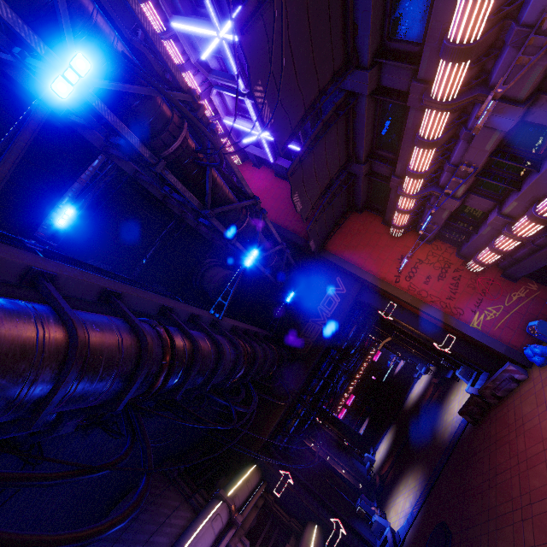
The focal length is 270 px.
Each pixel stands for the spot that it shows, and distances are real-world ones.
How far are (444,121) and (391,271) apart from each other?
950 cm

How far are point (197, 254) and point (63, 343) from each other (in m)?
14.7

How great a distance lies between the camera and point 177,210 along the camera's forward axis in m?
14.5

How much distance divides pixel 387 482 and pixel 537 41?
92.8 feet

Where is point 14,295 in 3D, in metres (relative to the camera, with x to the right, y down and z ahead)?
(-4.41, 0.37, 4.66)

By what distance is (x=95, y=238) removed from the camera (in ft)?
40.3

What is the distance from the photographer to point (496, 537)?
10008mm

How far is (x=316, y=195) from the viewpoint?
1359cm

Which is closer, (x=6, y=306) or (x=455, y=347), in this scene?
(x=6, y=306)

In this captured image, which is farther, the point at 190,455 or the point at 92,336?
the point at 190,455

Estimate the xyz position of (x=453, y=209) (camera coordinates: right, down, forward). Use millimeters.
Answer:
(8495, -3007, 12914)

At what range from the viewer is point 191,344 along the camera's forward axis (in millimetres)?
7469

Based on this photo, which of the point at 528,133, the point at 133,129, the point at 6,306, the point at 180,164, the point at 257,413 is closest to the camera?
the point at 6,306

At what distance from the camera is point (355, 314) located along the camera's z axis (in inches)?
885

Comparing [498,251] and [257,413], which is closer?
[498,251]

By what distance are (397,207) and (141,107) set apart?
12.7m

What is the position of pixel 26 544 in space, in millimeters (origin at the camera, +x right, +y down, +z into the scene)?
(-2756, 3014, 3047)

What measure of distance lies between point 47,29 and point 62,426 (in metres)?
7.40

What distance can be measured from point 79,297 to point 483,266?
17630mm

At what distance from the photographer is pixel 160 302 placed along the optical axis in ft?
25.1

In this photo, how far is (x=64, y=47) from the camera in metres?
4.77

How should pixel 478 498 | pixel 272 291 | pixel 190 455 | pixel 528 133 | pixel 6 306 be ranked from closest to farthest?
pixel 6 306
pixel 528 133
pixel 478 498
pixel 190 455
pixel 272 291

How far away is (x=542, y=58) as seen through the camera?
262 inches
